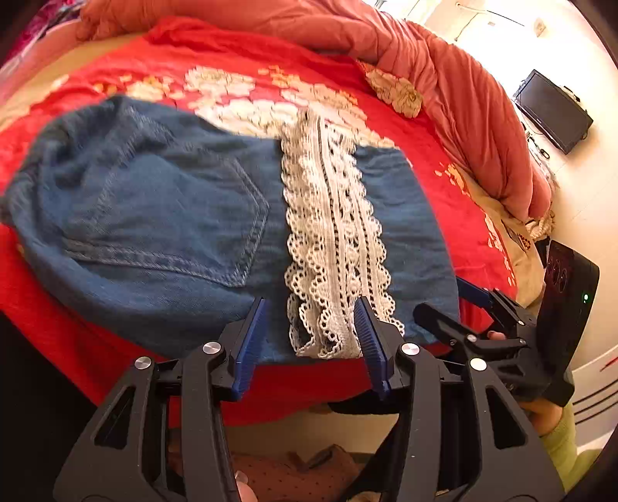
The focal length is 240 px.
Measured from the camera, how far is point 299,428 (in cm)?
47.4

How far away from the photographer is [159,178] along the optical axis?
0.367ft

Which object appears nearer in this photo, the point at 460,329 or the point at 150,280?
the point at 150,280

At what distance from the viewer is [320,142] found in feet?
0.60

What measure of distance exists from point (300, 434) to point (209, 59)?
85.3 centimetres

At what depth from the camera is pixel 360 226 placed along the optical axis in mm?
166

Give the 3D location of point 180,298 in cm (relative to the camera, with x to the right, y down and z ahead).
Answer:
(-5.6, 2.3, 9.3)

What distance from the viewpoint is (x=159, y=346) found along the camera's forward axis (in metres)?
0.08

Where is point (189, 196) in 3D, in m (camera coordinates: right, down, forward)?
(-0.072, -0.031, 0.131)

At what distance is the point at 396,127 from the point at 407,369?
0.51 m

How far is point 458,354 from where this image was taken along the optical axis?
121 mm

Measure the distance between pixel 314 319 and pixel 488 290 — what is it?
0.670 ft

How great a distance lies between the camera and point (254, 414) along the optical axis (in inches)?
5.60

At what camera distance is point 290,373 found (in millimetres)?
132

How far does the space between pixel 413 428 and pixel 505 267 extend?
421mm

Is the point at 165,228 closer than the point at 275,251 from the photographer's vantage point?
Yes

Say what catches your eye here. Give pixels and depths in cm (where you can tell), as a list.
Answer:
- back pocket (169, 216): 10.7 cm
- dark screen (552, 112)

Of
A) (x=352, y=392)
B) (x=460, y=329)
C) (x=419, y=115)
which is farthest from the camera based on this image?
(x=419, y=115)
